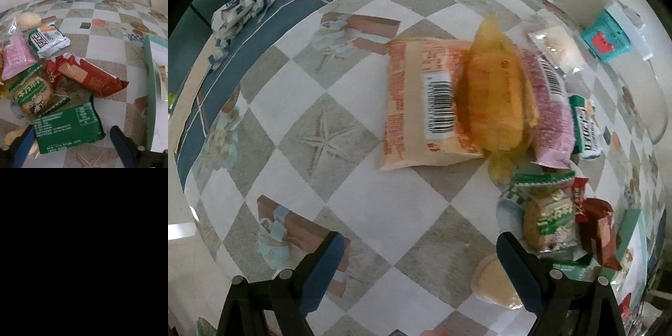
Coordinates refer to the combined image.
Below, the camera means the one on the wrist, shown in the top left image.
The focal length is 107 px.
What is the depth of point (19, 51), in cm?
13.4
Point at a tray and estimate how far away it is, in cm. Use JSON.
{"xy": [150, 95], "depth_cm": 11.8}
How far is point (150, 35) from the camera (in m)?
0.119
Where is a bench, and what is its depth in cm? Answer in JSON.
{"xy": [105, 47], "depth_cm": 15.7}
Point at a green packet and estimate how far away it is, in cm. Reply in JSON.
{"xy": [68, 128], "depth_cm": 10.3}
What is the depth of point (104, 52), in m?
0.154
